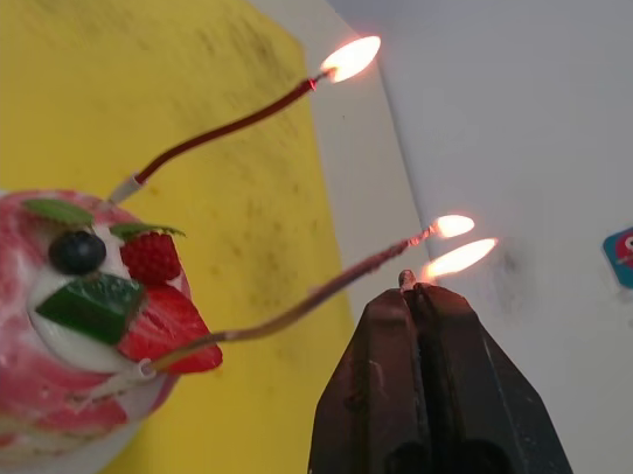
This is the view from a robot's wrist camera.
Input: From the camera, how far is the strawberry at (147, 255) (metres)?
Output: 0.148 m
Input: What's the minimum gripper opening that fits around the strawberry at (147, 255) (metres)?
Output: 0.016 m
